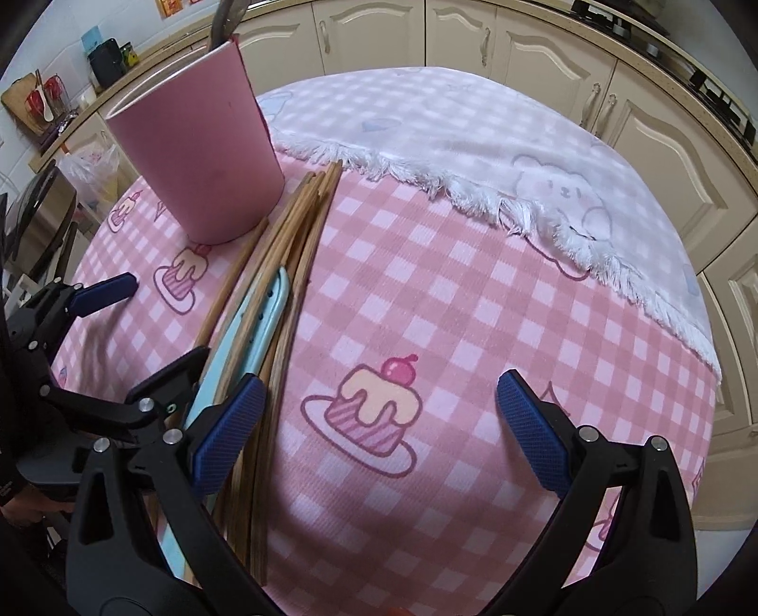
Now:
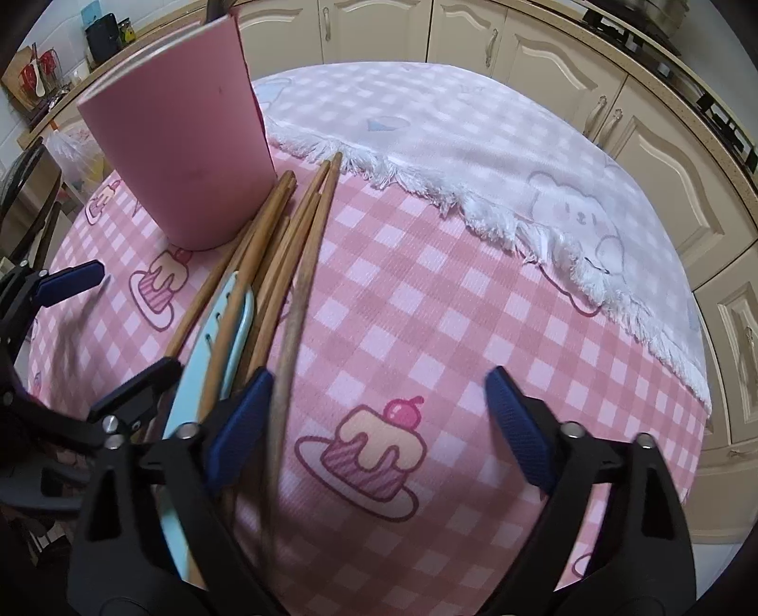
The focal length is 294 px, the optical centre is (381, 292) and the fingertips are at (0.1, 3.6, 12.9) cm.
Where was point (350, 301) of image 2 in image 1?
[350, 274]
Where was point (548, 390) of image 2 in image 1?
[539, 348]
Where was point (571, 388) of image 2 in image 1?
[563, 346]
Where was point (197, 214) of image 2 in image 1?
[215, 211]
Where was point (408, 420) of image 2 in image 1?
[404, 377]
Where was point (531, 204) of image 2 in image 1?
[515, 183]
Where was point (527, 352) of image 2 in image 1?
[515, 313]
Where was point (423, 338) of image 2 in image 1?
[415, 302]
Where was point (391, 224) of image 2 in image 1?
[385, 209]
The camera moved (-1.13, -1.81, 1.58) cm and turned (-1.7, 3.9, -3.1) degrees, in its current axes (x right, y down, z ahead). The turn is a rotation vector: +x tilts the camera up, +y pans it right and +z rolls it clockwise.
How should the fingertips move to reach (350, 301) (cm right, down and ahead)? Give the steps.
In image 1: (350, 274)
Lens distortion: small
Corrected for the turn = (350, 274) rotated by (1.7, -3.9, 3.1) degrees = (331, 263)
Shift in y = 263 - 301 = -38 px
Pixels from centre = 263 - 292 = -29 px
Depth = (focal length × move down - pixels from centre × move ahead) / shift = (294 × (-1.81) - (-29) × 1.58) / (-38) = (-532.14 - (-45.82)) / (-38) = -486.32 / (-38) = 12.8 cm
Right of the camera = (x - centre x) × depth / focal length = (350 - 381) × 12.8 / 294 = -1.3 cm
Down from the camera = (y - centre y) × depth / focal length = (301 - 292) × 12.8 / 294 = 0.4 cm
From the fingertips = (right, down, depth) - fingertips = (-1.3, 0.4, 12.8) - (0.1, 3.6, 12.9) = (-1.4, -3.2, -0.1) cm
Between the fingers? no
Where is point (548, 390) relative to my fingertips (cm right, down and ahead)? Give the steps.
In image 1: (539, 348)
Lens distortion: too large to triangulate
Estimated depth ≈ 11.3 cm
Right of the camera ≈ 7.6 cm
Down from the camera ≈ 4.5 cm
From the fingertips = (right, down, depth) - fingertips = (7.6, 4.5, 11.3) - (0.1, 3.6, 12.9) = (7.5, 0.9, -1.6) cm
Between the fingers? no
